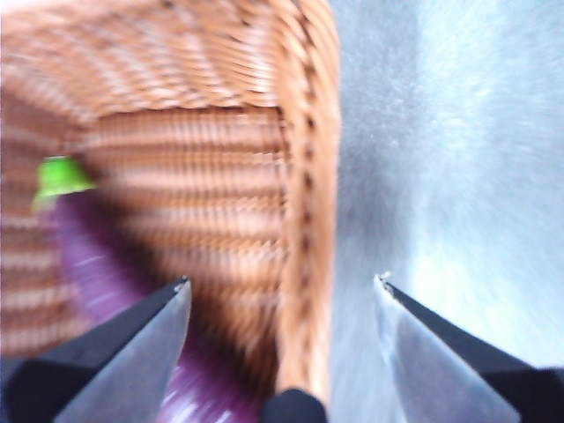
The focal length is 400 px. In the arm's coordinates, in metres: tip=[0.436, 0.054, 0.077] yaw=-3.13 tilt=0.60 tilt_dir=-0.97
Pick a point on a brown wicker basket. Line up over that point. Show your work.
Brown wicker basket: at (196, 106)
Going straight down, the gripper lands at: (292, 286)
Gap right in the picture ≈ -0.064 m
Gap up in the picture ≈ 0.085 m
Picture right, in the arm's axes = (cos(yaw), sin(yaw)) = (cos(-3.13), sin(-3.13)) = (-1.000, -0.012)
Picture up, in the arm's axes = (-sin(yaw), cos(yaw)) = (0.012, -1.000)
Move = gap right · picture right + gap up · picture up = -0.064 · (-1.000, -0.012) + 0.085 · (0.012, -1.000) = (0.065, -0.084) m
New position = tip + move = (0.436, 0.054) + (0.065, -0.084) = (0.501, -0.030) m
Length of the move = √(0.065² + (-0.084)²) = 0.106 m
Already lined up (within 0.02 m)? 0.106 ≥ 0.02, so no
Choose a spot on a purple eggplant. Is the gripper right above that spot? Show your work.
Purple eggplant: at (107, 272)
Going straight down, the gripper lands at: (292, 286)
Gap right in the picture ≈ -0.086 m
Gap up in the picture ≈ 0.002 m
Picture right, in the arm's axes = (cos(yaw), sin(yaw)) = (cos(-3.13), sin(-3.13)) = (-1.000, -0.012)
Picture up, in the arm's axes = (-sin(yaw), cos(yaw)) = (0.012, -1.000)
Move = gap right · picture right + gap up · picture up = -0.086 · (-1.000, -0.012) + 0.002 · (0.012, -1.000) = (0.086, -0.001) m
New position = tip + move = (0.436, 0.054) + (0.086, -0.001) = (0.522, 0.053) m
Length of the move = √(0.086² + (-0.001)²) = 0.086 m
Lined up (within 0.02 m)? 0.086 ≥ 0.02, so no
